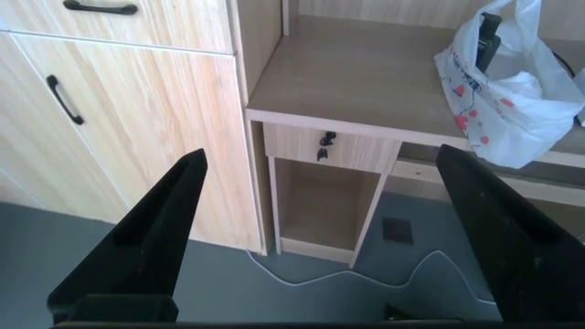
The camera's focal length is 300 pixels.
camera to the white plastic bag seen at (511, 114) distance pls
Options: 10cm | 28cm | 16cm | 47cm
47cm
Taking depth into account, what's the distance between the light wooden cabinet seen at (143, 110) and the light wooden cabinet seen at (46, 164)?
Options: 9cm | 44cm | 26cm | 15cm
44cm
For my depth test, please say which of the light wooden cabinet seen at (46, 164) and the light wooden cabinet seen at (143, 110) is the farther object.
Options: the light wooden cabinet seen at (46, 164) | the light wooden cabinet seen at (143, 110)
the light wooden cabinet seen at (46, 164)
